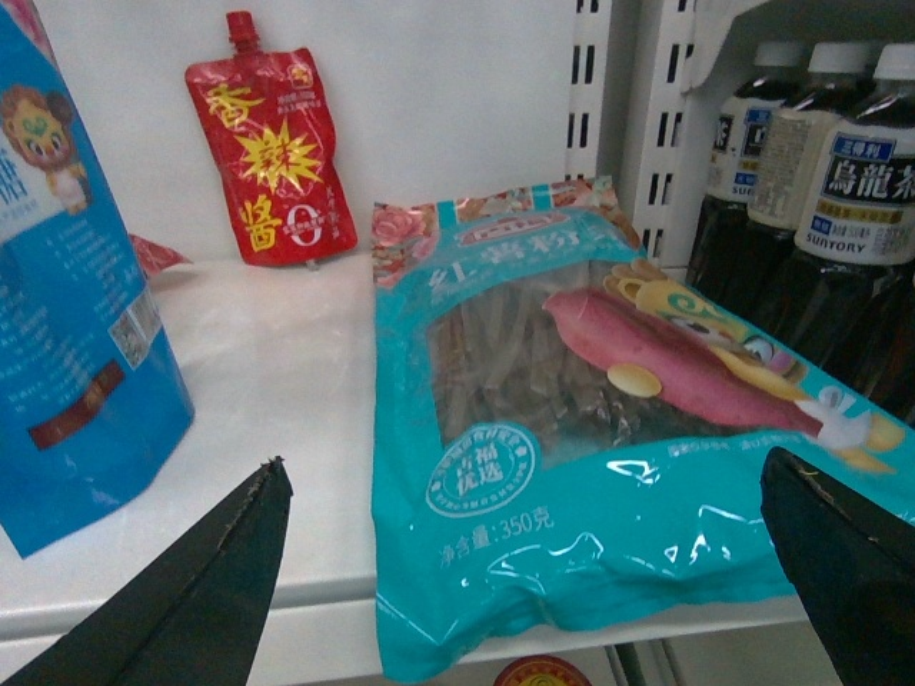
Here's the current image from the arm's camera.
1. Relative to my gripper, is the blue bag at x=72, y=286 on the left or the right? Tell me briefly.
I'd say left.
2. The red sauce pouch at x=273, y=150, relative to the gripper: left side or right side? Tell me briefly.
Left, as far as I can tell.
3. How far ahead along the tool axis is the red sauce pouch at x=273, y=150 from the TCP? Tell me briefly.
36.5 centimetres in the pointing direction.
